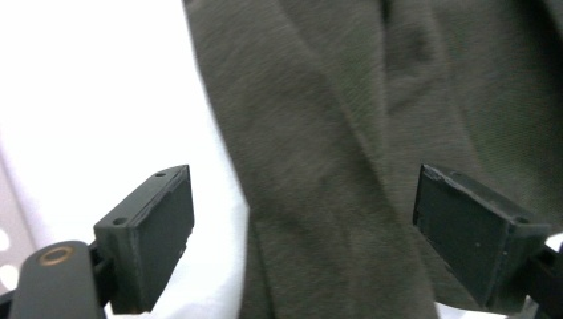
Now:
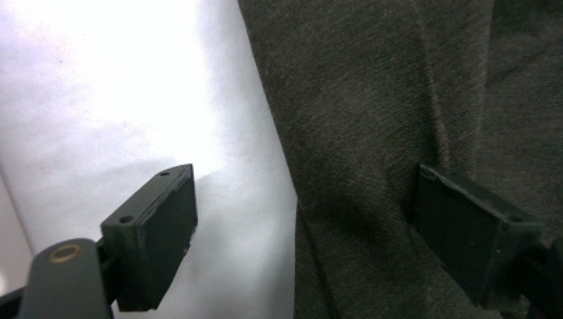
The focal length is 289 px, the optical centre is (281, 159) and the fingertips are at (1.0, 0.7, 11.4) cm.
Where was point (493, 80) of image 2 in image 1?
[394, 109]
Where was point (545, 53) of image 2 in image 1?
[430, 88]
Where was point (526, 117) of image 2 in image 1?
[422, 136]
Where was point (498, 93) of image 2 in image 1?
[402, 119]
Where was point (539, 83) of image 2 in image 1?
[430, 110]
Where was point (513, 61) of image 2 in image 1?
[404, 95]
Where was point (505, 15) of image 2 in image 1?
[394, 63]
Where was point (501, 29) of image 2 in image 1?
[394, 73]
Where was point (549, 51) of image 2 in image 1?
[433, 86]
